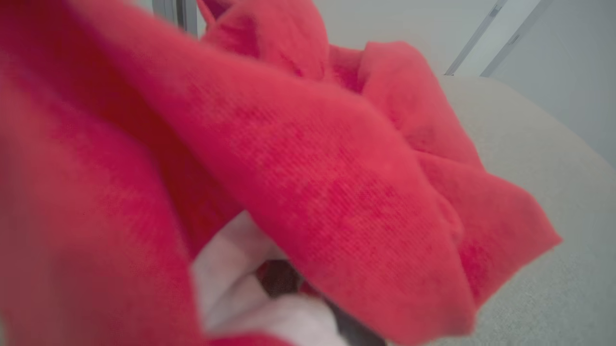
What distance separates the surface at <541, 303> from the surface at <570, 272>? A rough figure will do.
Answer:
Around 0.07 metres.
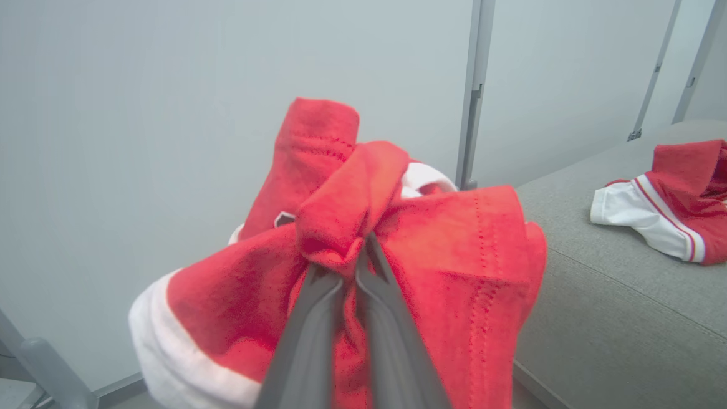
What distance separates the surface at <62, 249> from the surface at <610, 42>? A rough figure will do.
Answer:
Around 1.48 metres.
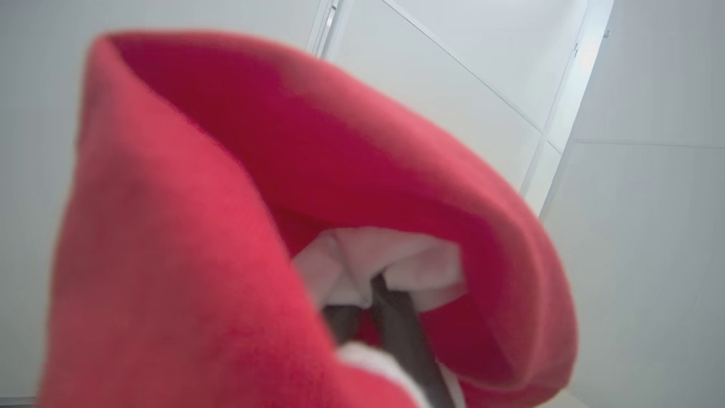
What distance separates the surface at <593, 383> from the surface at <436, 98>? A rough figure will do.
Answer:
Around 0.78 metres.
